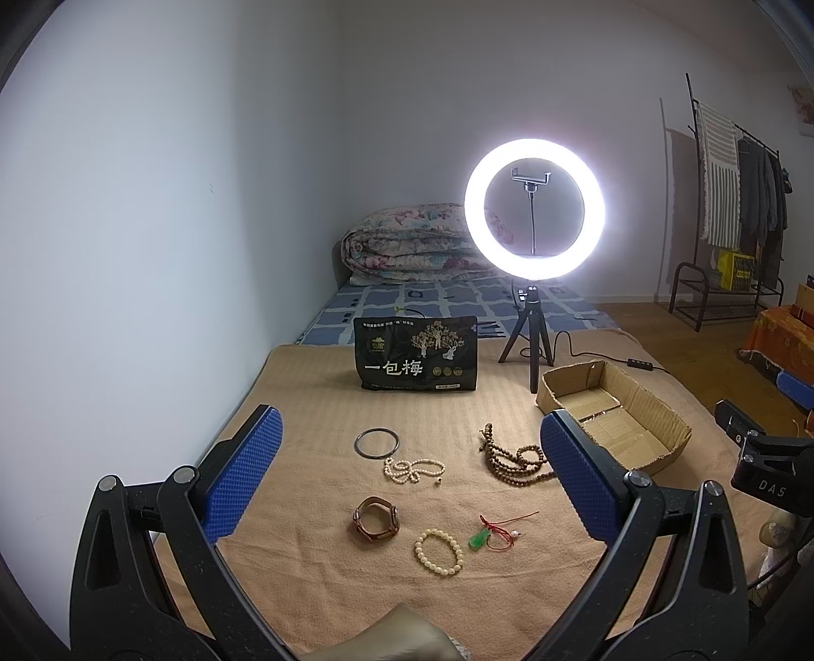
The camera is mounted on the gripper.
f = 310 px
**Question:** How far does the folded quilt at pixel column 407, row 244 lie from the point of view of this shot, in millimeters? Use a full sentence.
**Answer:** From the viewpoint of this photo, the folded quilt at pixel column 407, row 244 is 1302 mm away.

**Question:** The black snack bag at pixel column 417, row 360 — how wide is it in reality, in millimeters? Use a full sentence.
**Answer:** Edge to edge, the black snack bag at pixel column 417, row 360 spans 144 mm.

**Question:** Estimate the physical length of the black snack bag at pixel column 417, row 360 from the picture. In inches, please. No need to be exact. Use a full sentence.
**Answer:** From one end to the other, the black snack bag at pixel column 417, row 360 is roughly 9 in.

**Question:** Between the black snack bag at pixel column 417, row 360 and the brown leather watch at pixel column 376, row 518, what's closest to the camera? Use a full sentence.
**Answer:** Between the black snack bag at pixel column 417, row 360 and the brown leather watch at pixel column 376, row 518, the one more in the foreground is the brown leather watch.

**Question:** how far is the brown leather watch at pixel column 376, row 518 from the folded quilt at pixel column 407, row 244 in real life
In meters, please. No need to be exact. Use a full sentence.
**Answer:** The straight-line distance between the folded quilt at pixel column 407, row 244 and the brown leather watch at pixel column 376, row 518 is 1.12 m.

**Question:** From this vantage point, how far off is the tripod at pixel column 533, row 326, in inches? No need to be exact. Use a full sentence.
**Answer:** From the viewpoint of this photo, the tripod at pixel column 533, row 326 is 23 in away.

